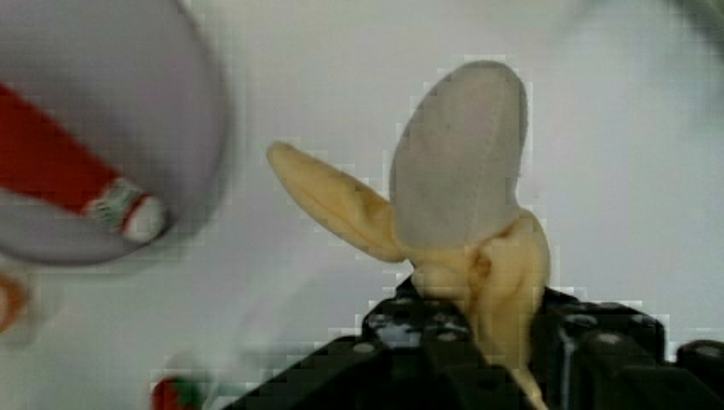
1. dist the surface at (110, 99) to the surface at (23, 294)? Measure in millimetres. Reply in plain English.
Straight-line distance, the surface at (110, 99) to the surface at (23, 294): 167 mm.
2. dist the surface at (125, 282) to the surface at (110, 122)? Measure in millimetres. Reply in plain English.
Straight-line distance, the surface at (125, 282) to the surface at (110, 122): 123 mm.
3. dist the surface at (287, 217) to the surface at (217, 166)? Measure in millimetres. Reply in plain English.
Straight-line distance, the surface at (287, 217) to the surface at (217, 166): 66 mm.
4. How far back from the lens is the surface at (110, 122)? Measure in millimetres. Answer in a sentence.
From where the picture was taken, the surface at (110, 122) is about 391 mm away.
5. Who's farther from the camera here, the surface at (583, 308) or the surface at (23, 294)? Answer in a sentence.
Of the surface at (583, 308) and the surface at (23, 294), the camera is farther from the surface at (23, 294).
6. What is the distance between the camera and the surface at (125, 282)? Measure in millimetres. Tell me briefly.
The surface at (125, 282) sits 408 mm from the camera.
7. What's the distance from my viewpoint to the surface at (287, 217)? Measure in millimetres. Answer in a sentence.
The distance between the lens and the surface at (287, 217) is 401 mm.
